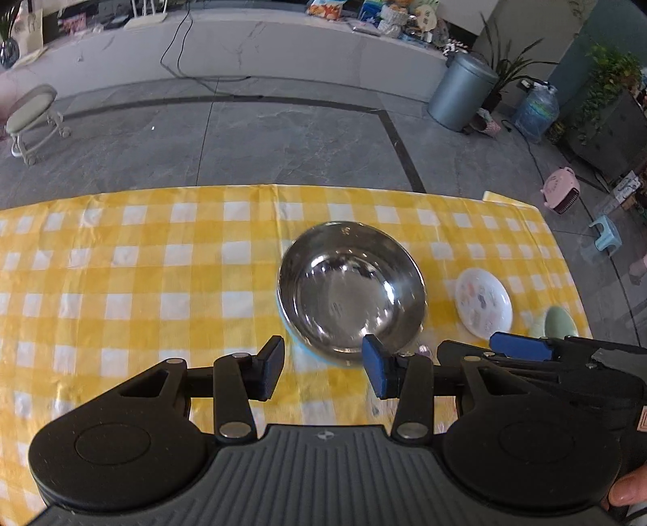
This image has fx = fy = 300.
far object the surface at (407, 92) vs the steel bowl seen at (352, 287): surface at (407, 92)
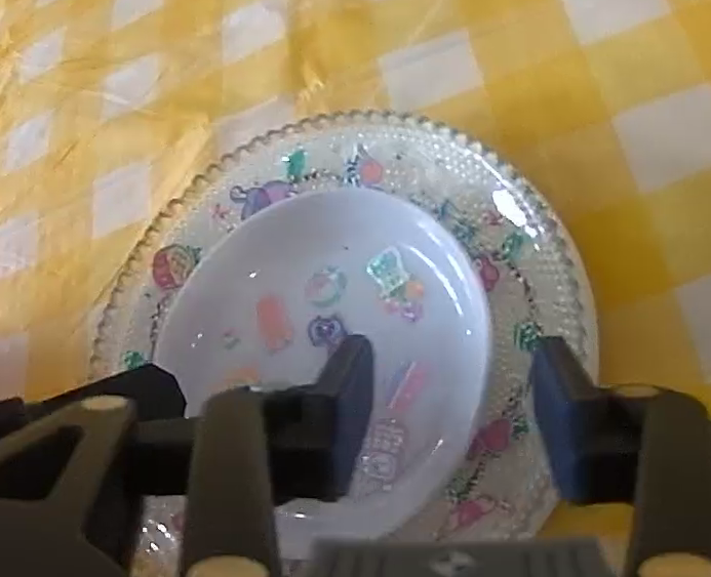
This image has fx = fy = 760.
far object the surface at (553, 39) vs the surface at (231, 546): surface at (553, 39)
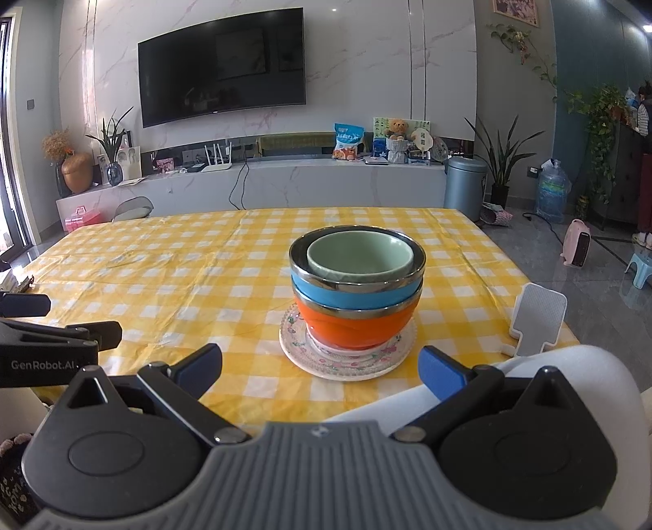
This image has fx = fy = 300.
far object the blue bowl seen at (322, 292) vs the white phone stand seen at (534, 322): white phone stand
